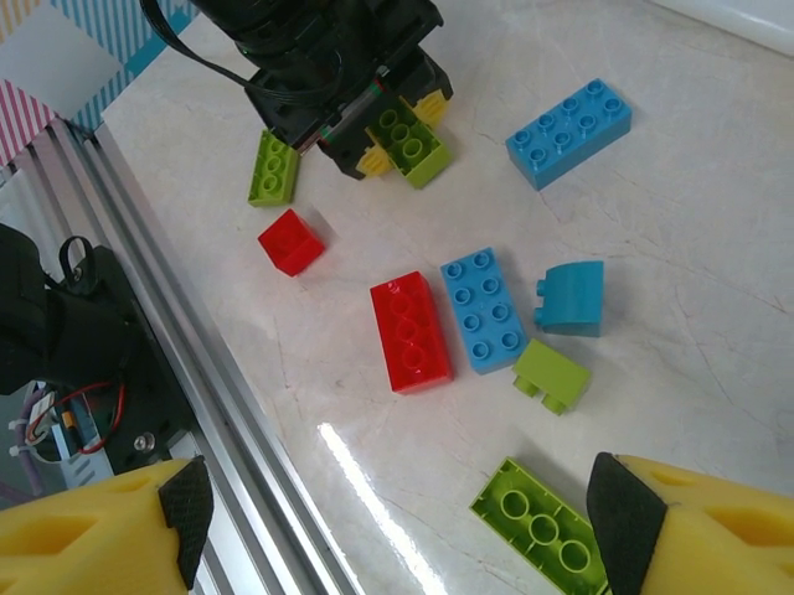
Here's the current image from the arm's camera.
Q1. Would the test x < width / 2 evaluate to true for the long lime brick seen at [542, 531]? Return JSON.
A1. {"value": "no"}

Q2. If rows were numbered upward starting from the bottom edge, which of the small lime brick seen at [552, 376] or the long lime brick seen at [542, 531] would be in a lower-numbered row? Return JSON.
A2. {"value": "the long lime brick"}

Q3. Measuring each object's horizontal distance from the right edge of the image, which is farther, the red long brick seen at [412, 332] or the small lime brick seen at [552, 376]? Return JSON.
A3. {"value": "the red long brick"}

